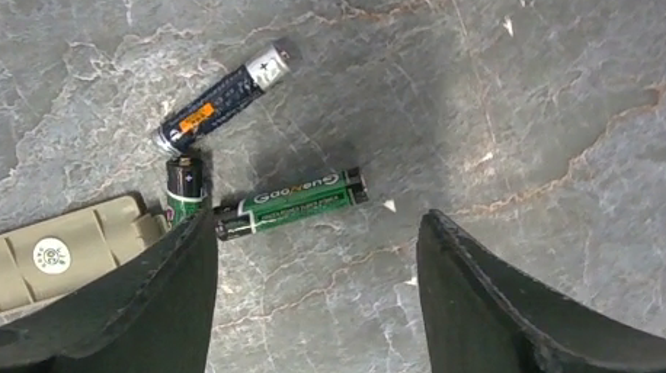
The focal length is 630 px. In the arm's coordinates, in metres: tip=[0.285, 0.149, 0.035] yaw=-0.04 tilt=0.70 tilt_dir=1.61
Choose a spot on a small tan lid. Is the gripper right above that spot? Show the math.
Small tan lid: at (38, 261)
Spot straight below the gripper: (323, 198)
Offset right in the image ~ -0.084 m
Offset up in the image ~ -0.022 m
Image right, in the arm's axes = (cos(yaw), sin(yaw)) = (cos(-0.04), sin(-0.04)) = (0.999, -0.040)
Image up, in the arm's axes = (-sin(yaw), cos(yaw)) = (0.040, 0.999)
Move = offset right * image right + offset up * image up = -0.084 * (0.999, -0.040) + (-0.022) * (0.040, 0.999) = (-0.085, -0.019) m
Target = tip + move = (0.285, 0.149) + (-0.085, -0.019) = (0.200, 0.130) m
Length of the move = sqrt((-0.085)**2 + (-0.019)**2) = 0.087 m
Lined up (within 0.02 m)? 0.087 >= 0.02, so no
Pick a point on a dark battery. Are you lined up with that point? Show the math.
Dark battery: at (205, 113)
Spot straight below the gripper: (323, 198)
Offset right in the image ~ -0.030 m
Offset up in the image ~ 0.023 m
Image right, in the arm's axes = (cos(yaw), sin(yaw)) = (cos(-0.04), sin(-0.04)) = (0.999, -0.040)
Image up, in the arm's axes = (-sin(yaw), cos(yaw)) = (0.040, 0.999)
Move = offset right * image right + offset up * image up = -0.030 * (0.999, -0.040) + 0.023 * (0.040, 0.999) = (-0.029, 0.024) m
Target = tip + move = (0.285, 0.149) + (-0.029, 0.024) = (0.256, 0.173) m
Length of the move = sqrt((-0.029)**2 + 0.024**2) = 0.038 m
Lined up (within 0.02 m)? 0.038 >= 0.02, so no
